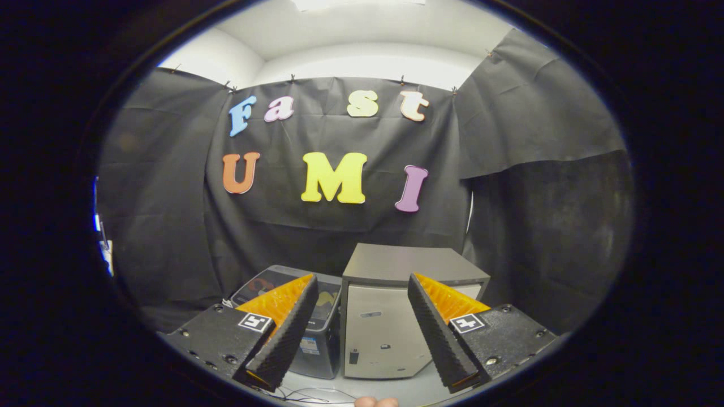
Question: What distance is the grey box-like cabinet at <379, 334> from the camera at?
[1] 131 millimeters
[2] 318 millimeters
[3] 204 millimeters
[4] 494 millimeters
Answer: [4] 494 millimeters

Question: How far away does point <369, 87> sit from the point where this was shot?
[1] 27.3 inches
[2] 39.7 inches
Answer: [2] 39.7 inches

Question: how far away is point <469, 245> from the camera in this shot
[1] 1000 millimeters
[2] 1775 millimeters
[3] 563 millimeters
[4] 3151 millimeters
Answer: [1] 1000 millimeters

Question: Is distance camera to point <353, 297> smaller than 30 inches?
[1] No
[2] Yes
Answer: [2] Yes

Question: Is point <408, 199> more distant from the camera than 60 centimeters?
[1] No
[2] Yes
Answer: [2] Yes

